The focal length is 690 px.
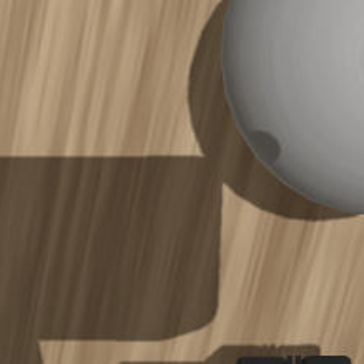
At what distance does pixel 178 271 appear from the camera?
0.163m

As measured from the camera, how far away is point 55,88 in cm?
16.0

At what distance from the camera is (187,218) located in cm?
16.0

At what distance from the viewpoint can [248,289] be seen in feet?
0.528

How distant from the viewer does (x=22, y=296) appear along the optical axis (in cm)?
17.1

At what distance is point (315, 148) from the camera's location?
103 millimetres

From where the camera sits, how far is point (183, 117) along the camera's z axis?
157 mm

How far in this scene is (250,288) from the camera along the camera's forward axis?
0.161 meters
